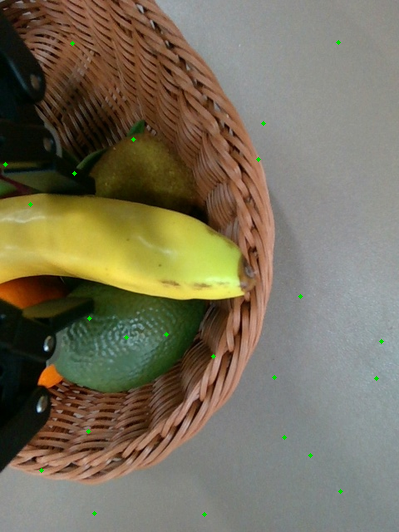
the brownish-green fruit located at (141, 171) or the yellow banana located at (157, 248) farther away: The brownish-green fruit.
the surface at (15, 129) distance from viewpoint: 3.6 inches.
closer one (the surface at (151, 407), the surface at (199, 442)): The surface at (151, 407).
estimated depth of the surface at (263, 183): 5.5 inches.
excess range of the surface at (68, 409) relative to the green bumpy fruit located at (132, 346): 1.7 inches.
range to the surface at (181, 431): 5.8 inches.
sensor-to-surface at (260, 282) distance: 5.3 inches.
